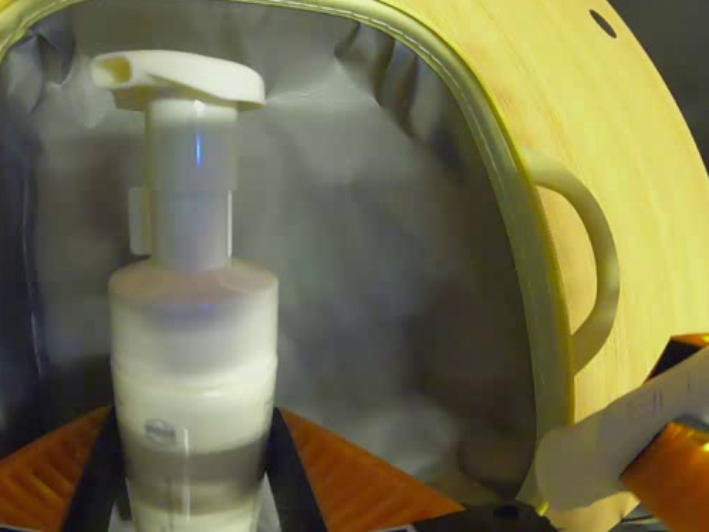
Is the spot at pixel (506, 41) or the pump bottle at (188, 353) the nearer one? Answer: The pump bottle at (188, 353)
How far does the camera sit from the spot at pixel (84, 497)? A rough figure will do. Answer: 8 centimetres
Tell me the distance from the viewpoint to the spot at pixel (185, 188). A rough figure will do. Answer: 10 centimetres
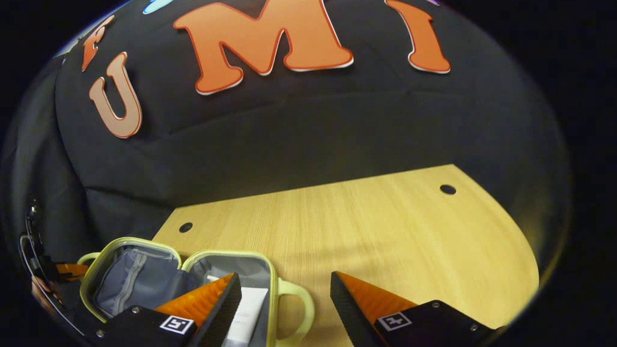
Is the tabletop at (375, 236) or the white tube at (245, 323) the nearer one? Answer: The white tube
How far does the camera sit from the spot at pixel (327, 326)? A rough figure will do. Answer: 26 centimetres
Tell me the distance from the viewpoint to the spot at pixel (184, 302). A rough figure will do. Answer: 7 centimetres
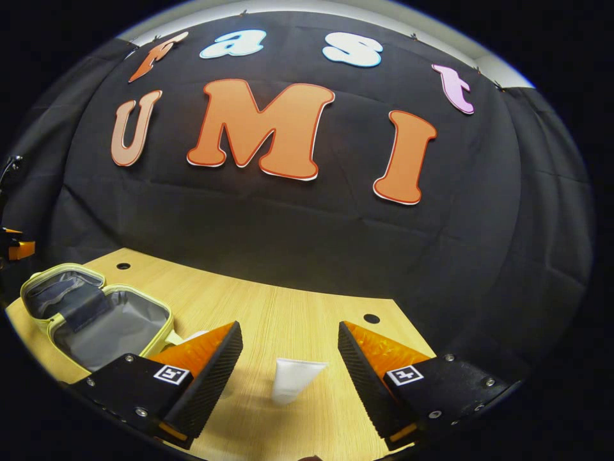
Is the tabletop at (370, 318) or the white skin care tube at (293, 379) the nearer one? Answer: The white skin care tube
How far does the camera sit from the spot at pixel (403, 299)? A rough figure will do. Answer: 65 centimetres
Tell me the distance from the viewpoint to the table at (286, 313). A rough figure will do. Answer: 52 centimetres
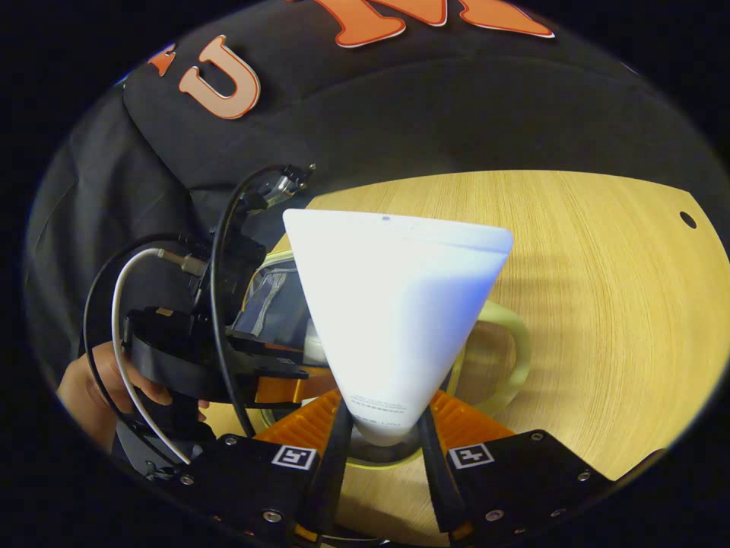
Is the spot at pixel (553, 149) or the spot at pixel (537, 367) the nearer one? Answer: The spot at pixel (537, 367)
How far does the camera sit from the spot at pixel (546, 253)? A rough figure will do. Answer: 28 centimetres
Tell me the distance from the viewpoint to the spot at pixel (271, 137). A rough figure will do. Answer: 51 centimetres
